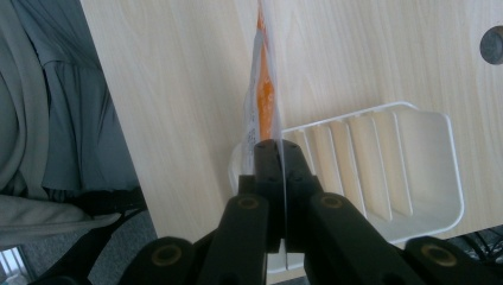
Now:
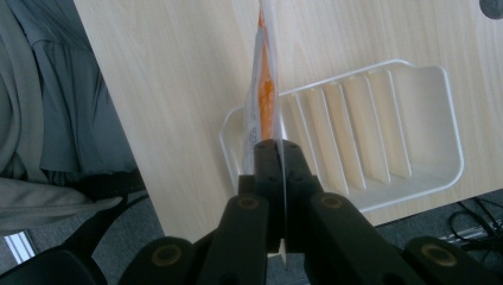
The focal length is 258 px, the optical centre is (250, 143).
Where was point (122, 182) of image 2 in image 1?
[122, 198]
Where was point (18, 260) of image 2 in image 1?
[5, 268]
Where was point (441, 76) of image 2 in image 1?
[445, 123]
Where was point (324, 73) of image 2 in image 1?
[330, 107]
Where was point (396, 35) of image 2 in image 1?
[401, 74]
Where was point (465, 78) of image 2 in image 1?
[465, 119]
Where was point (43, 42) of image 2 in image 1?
[54, 62]
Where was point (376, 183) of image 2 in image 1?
[377, 218]
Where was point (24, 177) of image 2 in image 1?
[24, 194]
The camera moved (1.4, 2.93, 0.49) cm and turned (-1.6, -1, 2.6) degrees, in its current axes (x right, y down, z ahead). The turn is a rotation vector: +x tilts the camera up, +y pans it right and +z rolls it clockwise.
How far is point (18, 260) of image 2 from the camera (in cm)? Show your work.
Same point in image 1: (5, 268)
Lens distortion: small
With the camera's turn undone = (5, 268) rotated by (1.6, 1, -2.6) degrees = (22, 268)
Disparity in y = 268 - 260 = 8 px, too small to triangulate
Depth by eye ≈ 98.7 cm
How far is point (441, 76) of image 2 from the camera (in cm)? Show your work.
Same point in image 1: (445, 123)
Lens distortion: small
With the camera's turn undone = (445, 123) rotated by (1.6, 1, -2.6) degrees = (451, 106)
Disparity in y = 106 - 76 = 30 px
Pixels from centre = 106 - 143 = -37 px
Depth = (focal length × move down - pixels from centre × move ahead) / disparity = (258 × 2.93 - (-37) × 0.49) / 30 = (755.94 - (-18.13)) / 30 = 774.07 / 30 = 25.8 cm
